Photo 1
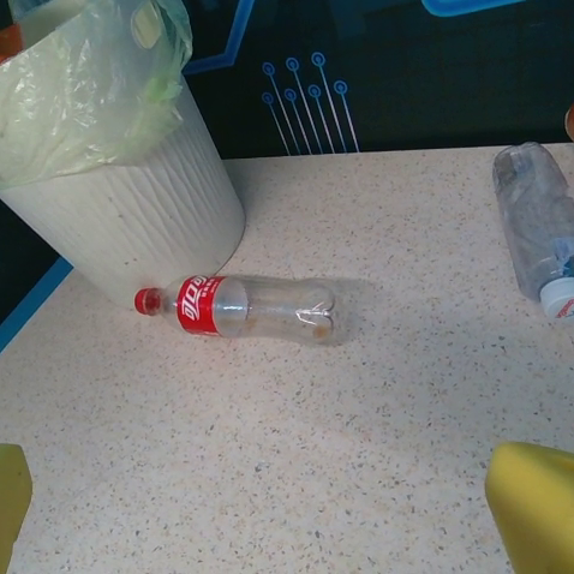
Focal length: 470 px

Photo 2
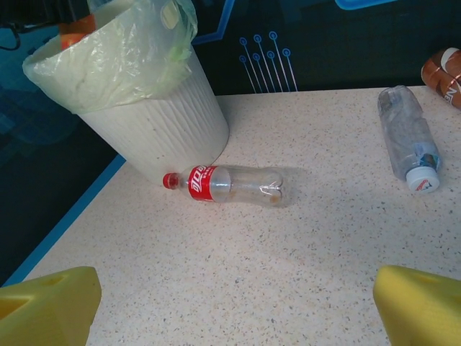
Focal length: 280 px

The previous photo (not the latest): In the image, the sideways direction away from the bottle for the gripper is left.
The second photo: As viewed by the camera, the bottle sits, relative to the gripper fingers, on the right.
